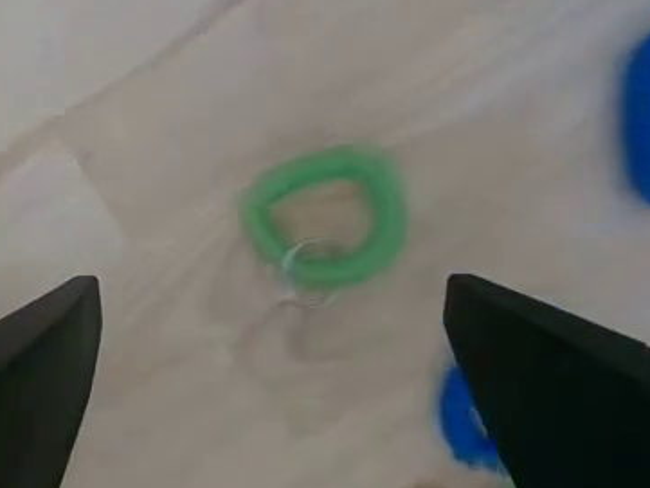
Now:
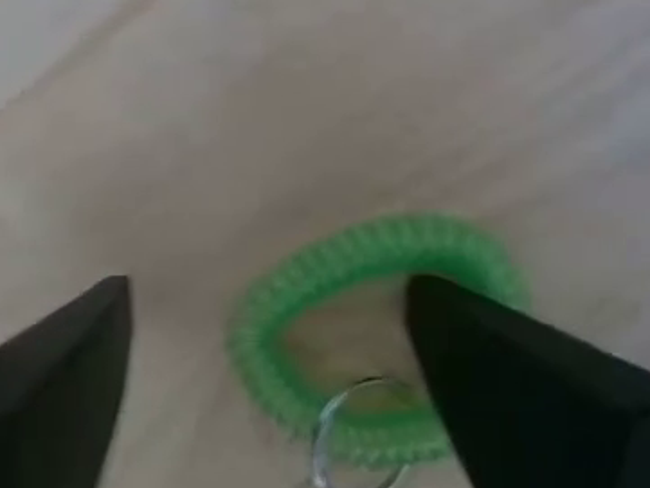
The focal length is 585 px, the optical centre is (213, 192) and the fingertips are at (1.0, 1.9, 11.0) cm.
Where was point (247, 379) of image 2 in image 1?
[249, 236]
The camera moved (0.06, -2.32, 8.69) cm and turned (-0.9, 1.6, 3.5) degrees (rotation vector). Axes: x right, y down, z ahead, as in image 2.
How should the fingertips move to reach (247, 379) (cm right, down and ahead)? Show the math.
In image 1: (249, 236)
Lens distortion: small
With the camera's turn undone = (249, 236) rotated by (0.9, -1.6, -3.5) degrees = (235, 225)
Shift in y = 225 - 379 = -154 px
Pixels from centre = 225 - 192 = 33 px
Depth = (focal length · move down - pixels from centre · move ahead) / shift = (585 · (-2.32) - 33 · 8.69) / (-154) = (-1357.2 - 286.77) / (-154) = -1643.97 / (-154) = 10.7 cm
Right of the camera = (x - centre x) · depth / focal length = (247 - 213) · 10.7 / 585 = 0.6 cm
Down from the camera = (y - centre y) · depth / focal length = (379 - 192) · 10.7 / 585 = 3.4 cm
From the fingertips = (right, down, depth) - fingertips = (0.6, 3.4, 10.7) - (1.0, 1.9, 11.0) = (-0.4, 1.5, -0.3) cm
Is that point where the fingertips would close? maybe
